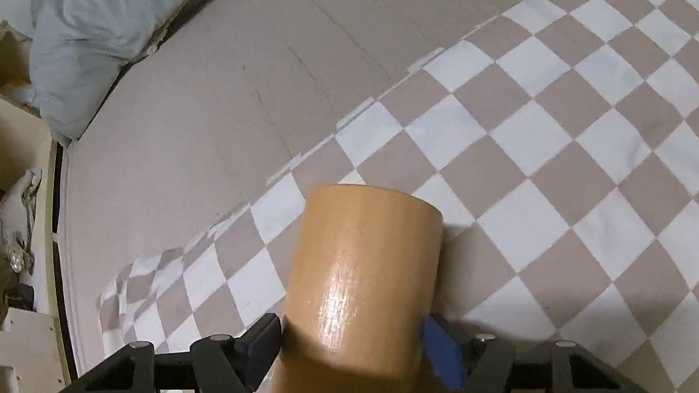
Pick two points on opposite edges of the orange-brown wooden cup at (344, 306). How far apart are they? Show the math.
True span ≈ 6.4 cm
Opposite edges: (284, 307), (431, 306)
Apparent span = √((431 - 284)² + (307 - 306)²) = 147 px
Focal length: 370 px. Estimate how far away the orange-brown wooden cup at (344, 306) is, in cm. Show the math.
Depth = focal length × true span / apparent span = 370 × 6.4 / 147 = 16.1 cm
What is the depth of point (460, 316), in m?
0.189
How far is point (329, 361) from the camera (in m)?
0.136
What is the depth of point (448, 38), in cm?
33.8
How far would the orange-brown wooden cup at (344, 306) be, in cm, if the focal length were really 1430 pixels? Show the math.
Depth = focal length × true span / apparent span = 1430 × 6.4 / 147 = 62.3 cm
